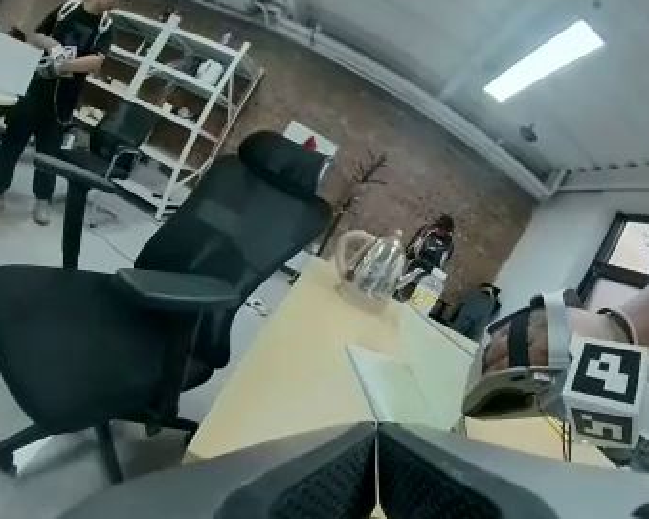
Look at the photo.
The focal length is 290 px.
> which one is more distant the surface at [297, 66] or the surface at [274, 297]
the surface at [297, 66]
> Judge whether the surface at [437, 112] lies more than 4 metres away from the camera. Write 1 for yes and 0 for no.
0
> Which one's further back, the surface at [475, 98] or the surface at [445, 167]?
the surface at [445, 167]
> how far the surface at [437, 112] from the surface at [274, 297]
2.61 metres
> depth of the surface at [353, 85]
3.17 metres
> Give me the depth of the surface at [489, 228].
3.33 metres
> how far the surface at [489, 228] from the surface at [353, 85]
2.43 metres
